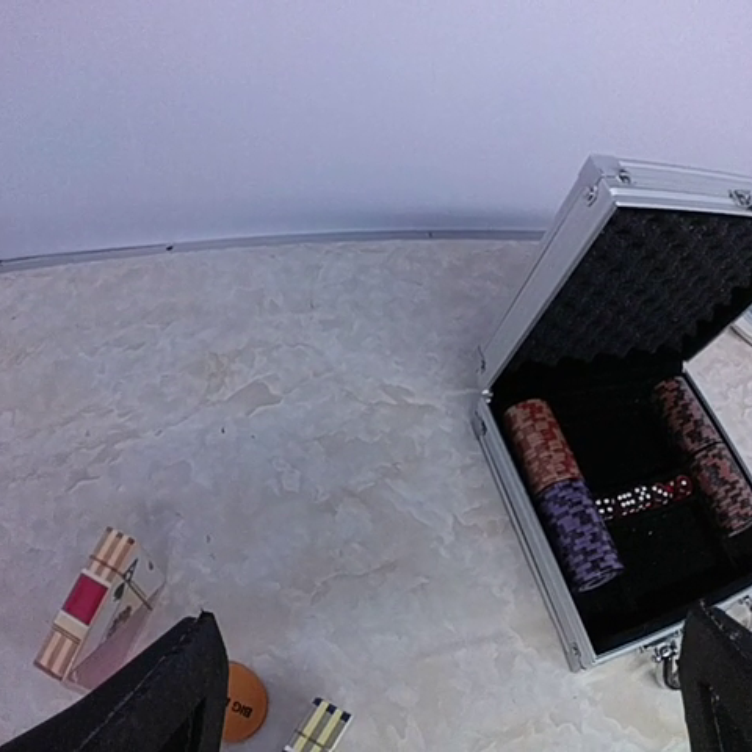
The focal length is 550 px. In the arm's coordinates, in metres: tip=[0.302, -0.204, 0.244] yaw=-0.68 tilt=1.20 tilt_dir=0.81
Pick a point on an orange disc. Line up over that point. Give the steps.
Orange disc: pixel (245, 696)
Spot straight below the gripper: (369, 740)
Offset right in the picture ≈ -0.073 m
Offset up in the picture ≈ 0.019 m
Picture right, in the arm's axes = (cos(yaw), sin(yaw)) = (cos(-0.68), sin(-0.68)) = (0.778, -0.629)
Picture up, in the arm's axes = (-sin(yaw), cos(yaw)) = (0.629, 0.778)
Move = offset right × picture right + offset up × picture up = -0.073 × (0.778, -0.629) + 0.019 × (0.629, 0.778) = (-0.045, 0.061) m
Target = tip + move = (0.302, -0.204) + (-0.045, 0.061) = (0.257, -0.143) m
Length of the move = √((-0.045)² + 0.061²) = 0.076 m
Already lined up (within 0.02 m)? 0.076 ≥ 0.02, so no
